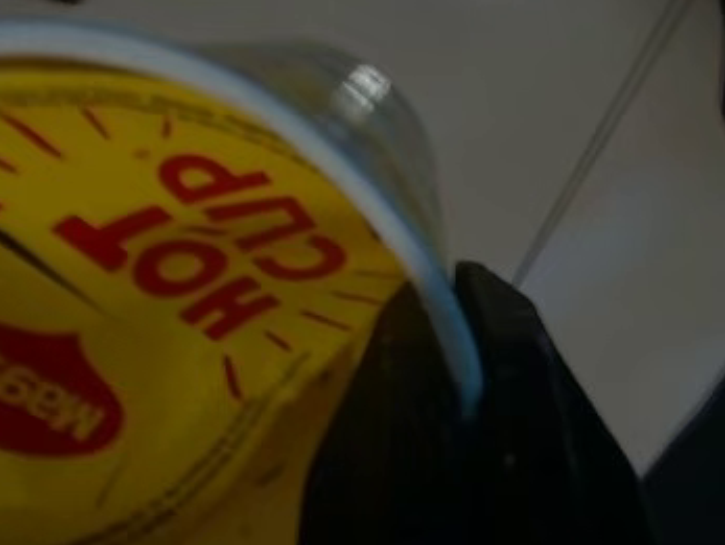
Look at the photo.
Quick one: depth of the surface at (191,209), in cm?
Approx. 12.3 centimetres

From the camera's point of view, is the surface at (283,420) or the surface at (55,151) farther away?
The surface at (283,420)

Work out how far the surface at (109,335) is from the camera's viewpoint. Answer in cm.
Approx. 13.1 centimetres

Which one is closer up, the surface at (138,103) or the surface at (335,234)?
The surface at (138,103)

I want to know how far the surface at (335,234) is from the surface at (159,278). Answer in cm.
Approx. 2.7 centimetres

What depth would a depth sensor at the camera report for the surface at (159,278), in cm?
Approx. 13.1 centimetres

